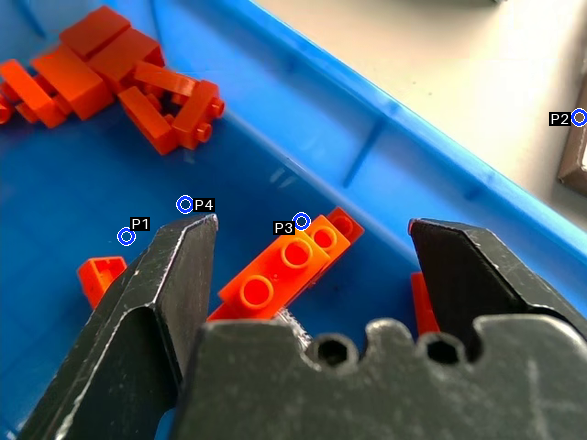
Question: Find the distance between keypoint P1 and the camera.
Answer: about 15.6 cm

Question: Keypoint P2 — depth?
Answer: about 20.5 cm

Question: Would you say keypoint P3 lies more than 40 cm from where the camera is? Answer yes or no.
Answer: no

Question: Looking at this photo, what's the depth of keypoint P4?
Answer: about 16.5 cm

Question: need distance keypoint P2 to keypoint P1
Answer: about 25.0 cm

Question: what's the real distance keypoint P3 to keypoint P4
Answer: about 5.3 cm

